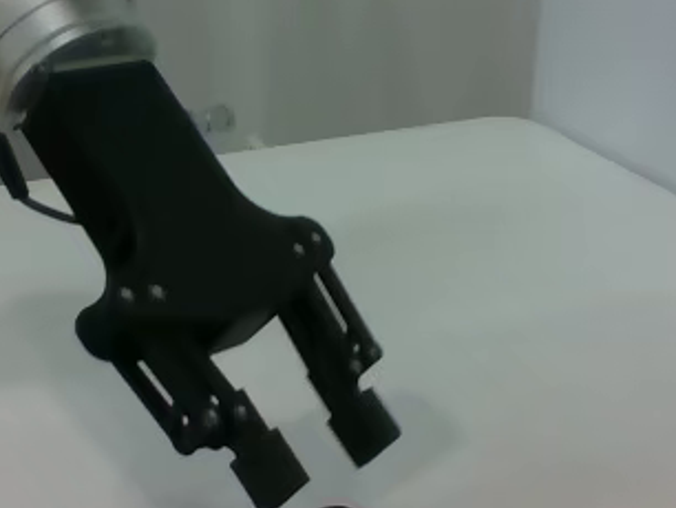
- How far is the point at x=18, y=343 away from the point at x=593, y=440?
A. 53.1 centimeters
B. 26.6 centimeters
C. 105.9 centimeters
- B
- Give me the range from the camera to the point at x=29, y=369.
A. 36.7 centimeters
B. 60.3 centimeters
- B
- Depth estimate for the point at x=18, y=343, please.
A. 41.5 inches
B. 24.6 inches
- B
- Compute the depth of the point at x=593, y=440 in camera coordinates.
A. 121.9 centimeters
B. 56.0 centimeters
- B
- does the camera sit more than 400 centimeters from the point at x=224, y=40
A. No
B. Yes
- A
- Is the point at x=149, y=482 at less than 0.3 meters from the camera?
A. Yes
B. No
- B
